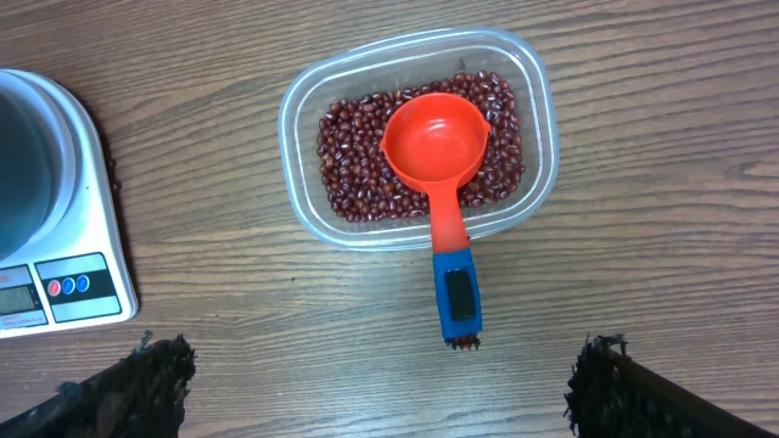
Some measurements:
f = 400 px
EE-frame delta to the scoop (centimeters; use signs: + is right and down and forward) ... 3.2, -1.2, 19.5
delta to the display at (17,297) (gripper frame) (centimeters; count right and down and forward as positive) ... -32.1, 13.3, 20.6
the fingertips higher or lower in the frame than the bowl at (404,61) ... lower
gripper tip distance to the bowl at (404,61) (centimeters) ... 18.6
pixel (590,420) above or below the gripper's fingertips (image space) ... below
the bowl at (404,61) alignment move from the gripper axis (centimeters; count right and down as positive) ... 1.0, -5.8
